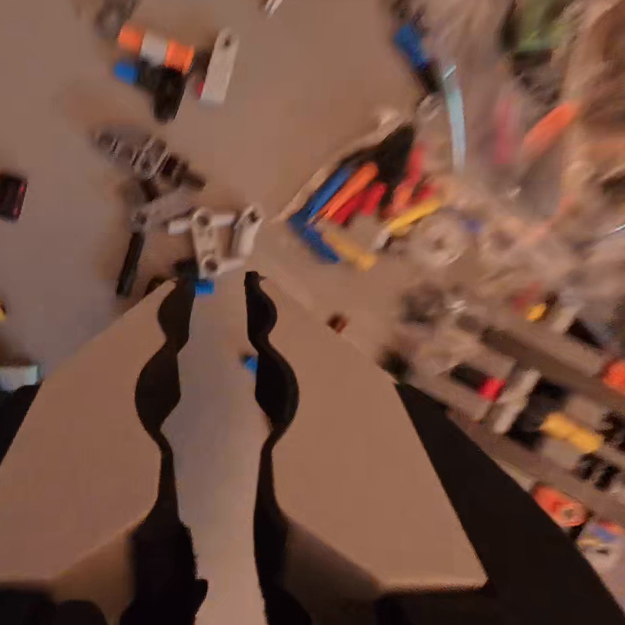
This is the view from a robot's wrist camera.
Of point <112, 223> and point <471, 471>, which one is farther from the camera? -> point <112, 223>
Not the pixel distance, the real one: how far is point <216, 95> from point <337, 226>, in m? -> 0.063
What distance is point <608, 36> from the camera at, in m? -> 0.201
What's the straight distance from point <471, 471> over to point <112, 90>, in m? -> 0.169
